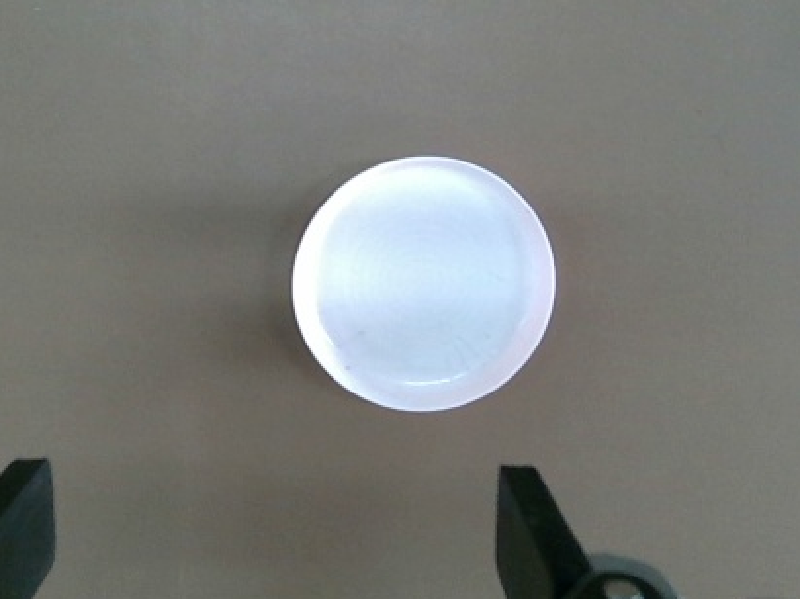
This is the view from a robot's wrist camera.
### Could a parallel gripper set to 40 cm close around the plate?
yes

